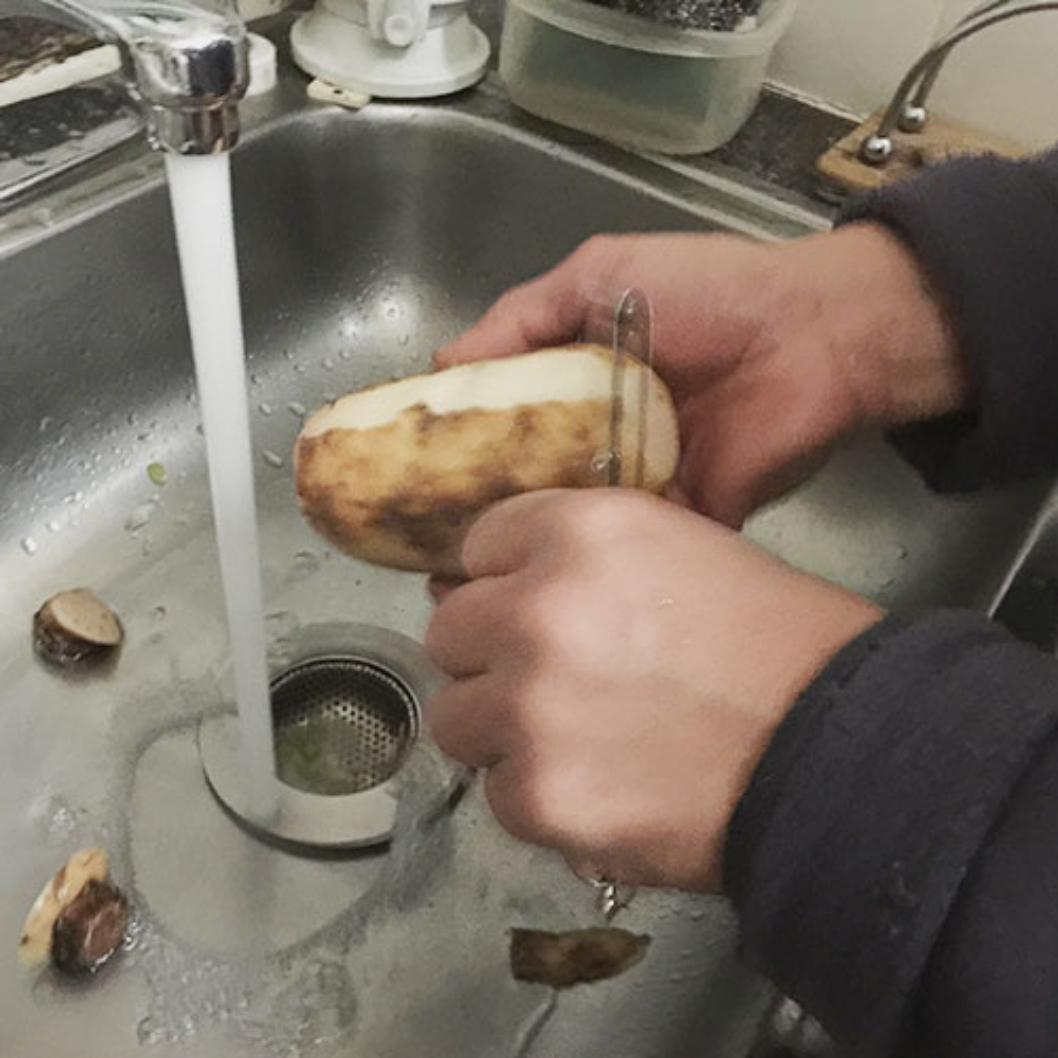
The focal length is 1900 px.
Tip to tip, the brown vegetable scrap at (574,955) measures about 5 centimeters.
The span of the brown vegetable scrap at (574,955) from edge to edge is 2 centimeters.
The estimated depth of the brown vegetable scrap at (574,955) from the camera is 74 centimeters.
